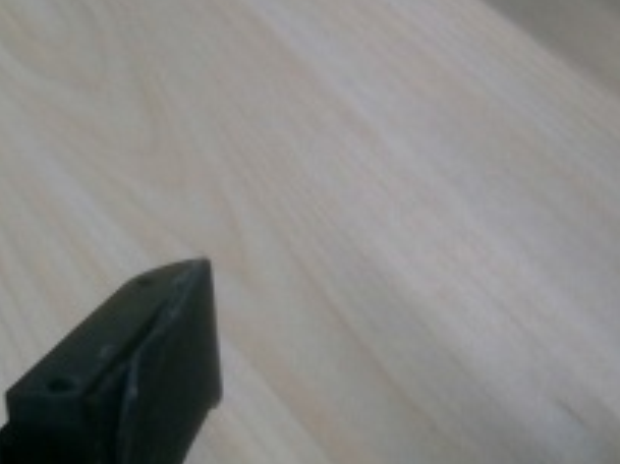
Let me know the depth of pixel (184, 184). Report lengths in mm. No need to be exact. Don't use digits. one hundred seventy-four millimetres
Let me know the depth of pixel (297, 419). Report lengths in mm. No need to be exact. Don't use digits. one hundred forty-one millimetres
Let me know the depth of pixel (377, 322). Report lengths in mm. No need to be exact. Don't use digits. one hundred forty-seven millimetres
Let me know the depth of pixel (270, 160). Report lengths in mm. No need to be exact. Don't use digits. one hundred seventy-three millimetres
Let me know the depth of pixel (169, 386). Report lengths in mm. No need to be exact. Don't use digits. eighty-three millimetres
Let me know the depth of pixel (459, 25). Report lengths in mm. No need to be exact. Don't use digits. one hundred eighty-one millimetres
